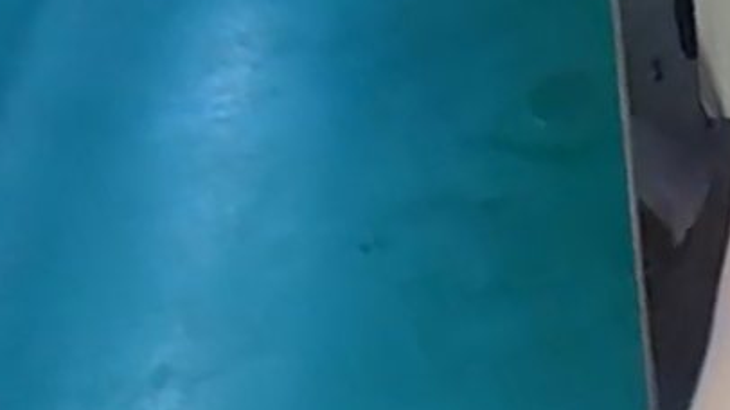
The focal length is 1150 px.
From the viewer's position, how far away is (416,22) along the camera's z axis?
18.62 inches

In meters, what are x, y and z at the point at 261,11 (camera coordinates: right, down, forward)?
(-0.044, -0.082, 0.488)

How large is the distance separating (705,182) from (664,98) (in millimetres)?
154

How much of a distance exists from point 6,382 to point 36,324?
0.022m

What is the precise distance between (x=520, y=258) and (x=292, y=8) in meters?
0.165

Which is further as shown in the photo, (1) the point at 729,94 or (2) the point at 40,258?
(1) the point at 729,94

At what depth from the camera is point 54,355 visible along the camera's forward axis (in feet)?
1.312

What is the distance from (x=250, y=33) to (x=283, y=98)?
0.039m

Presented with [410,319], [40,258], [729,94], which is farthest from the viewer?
[729,94]

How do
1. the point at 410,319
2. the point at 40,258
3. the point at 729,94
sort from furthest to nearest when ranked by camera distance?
the point at 729,94 → the point at 40,258 → the point at 410,319

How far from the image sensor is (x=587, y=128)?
41.9 centimetres

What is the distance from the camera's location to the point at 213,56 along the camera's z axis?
1.554ft

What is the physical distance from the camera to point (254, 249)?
0.415m

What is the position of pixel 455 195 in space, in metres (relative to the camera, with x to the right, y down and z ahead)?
(0.033, -0.004, 0.415)

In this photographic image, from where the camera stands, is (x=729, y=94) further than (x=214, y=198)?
Yes

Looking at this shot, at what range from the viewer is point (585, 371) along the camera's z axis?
35.7cm

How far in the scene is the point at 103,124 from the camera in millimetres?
457

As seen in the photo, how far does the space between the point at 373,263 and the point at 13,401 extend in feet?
0.421

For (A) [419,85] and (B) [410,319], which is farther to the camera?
(A) [419,85]

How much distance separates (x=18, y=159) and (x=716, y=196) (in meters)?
0.846

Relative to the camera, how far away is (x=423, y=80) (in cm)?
45.1

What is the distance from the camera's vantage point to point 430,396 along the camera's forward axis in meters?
0.370

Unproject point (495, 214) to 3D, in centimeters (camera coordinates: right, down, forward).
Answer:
(4.6, 0.4, 40.6)
